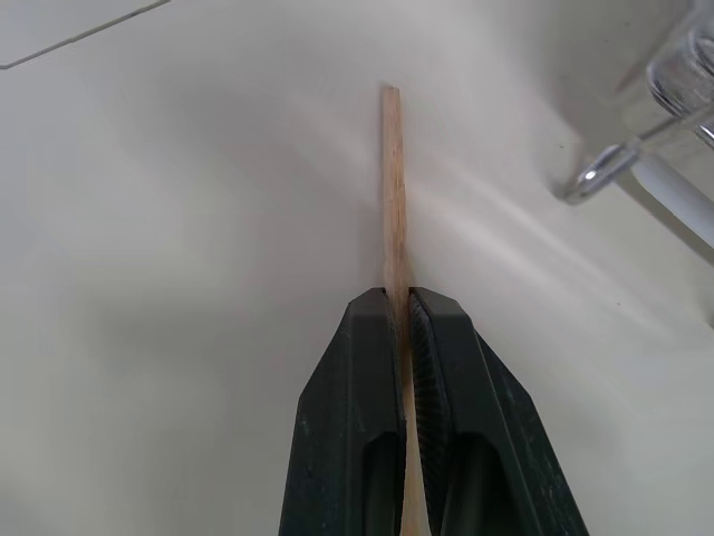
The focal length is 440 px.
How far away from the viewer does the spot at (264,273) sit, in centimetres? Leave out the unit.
10.1

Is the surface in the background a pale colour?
Yes, the surface is a pale whitish grey.

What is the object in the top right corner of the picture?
It is a shiny, clear or metallic object with a rounded loop sticking out, though exactly what it is isn't clear.

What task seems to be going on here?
The gripper seems to be picking up or holding a thin wooden stick over a pale surface.

